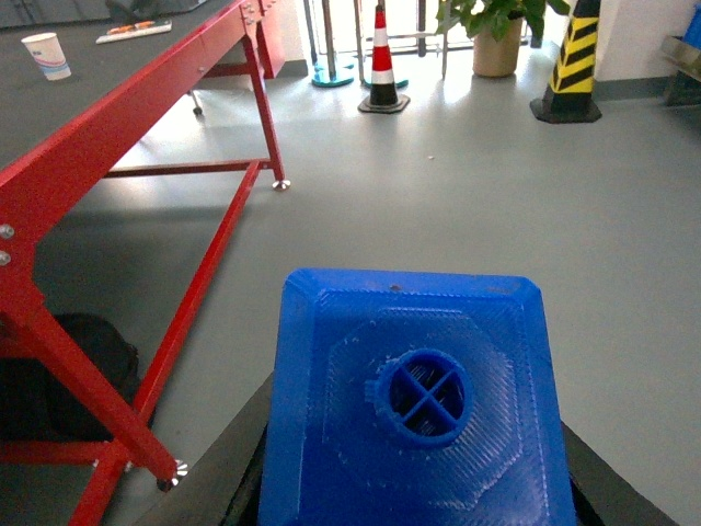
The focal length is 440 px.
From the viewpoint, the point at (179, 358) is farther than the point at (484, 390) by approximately 134.1 cm.
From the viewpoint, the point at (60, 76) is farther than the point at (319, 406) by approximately 95.2 cm.
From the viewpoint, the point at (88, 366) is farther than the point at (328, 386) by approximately 72.5 cm.
